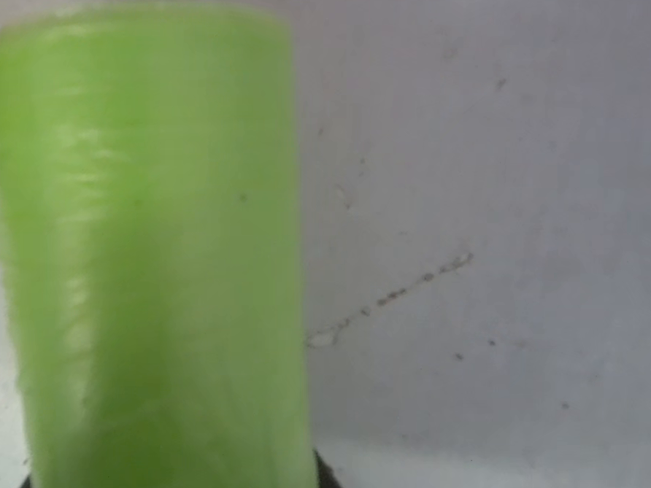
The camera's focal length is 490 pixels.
more distant: the spot at (x=325, y=25) or the spot at (x=533, y=459): spot at (x=533, y=459)
camera depth of the spot at (x=582, y=247) (inches): 5
the spot at (x=547, y=381) distance from viewpoint (inches): 5
